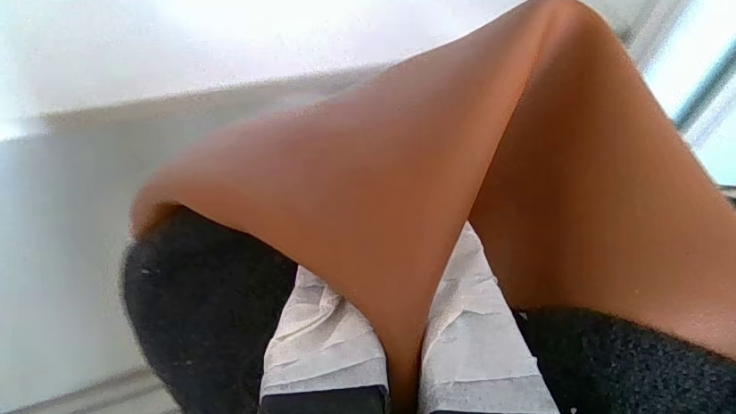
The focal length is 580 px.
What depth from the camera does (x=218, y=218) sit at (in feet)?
0.445

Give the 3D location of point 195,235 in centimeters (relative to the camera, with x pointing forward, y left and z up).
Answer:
(14.6, 4.4, -0.7)

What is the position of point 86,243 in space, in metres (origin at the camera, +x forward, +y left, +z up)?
(0.914, 0.457, -0.059)

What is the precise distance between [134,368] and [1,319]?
0.669 ft

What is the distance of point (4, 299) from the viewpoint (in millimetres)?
814

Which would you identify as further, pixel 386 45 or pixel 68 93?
pixel 386 45

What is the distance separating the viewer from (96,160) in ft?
3.380

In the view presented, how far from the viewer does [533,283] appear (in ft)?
0.511

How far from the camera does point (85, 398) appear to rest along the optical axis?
759 millimetres

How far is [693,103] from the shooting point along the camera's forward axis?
2.448ft

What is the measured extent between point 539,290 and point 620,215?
0.030 metres

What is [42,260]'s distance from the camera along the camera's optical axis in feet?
2.868

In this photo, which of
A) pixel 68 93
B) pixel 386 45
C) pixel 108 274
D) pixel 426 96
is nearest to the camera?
pixel 426 96

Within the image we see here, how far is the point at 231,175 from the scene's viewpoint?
0.435 ft

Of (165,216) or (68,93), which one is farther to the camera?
(68,93)

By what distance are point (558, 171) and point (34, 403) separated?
0.812 m

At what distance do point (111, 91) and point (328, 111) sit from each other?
37.4cm

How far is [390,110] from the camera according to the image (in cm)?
12.8

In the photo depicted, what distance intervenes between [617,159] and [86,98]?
43.0 cm

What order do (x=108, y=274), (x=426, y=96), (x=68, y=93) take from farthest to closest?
(x=108, y=274), (x=68, y=93), (x=426, y=96)

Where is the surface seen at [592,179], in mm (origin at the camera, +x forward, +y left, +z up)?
(141, -52, 6)

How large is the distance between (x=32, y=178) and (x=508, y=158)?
40.32 inches

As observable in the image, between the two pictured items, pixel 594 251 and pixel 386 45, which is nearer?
pixel 594 251
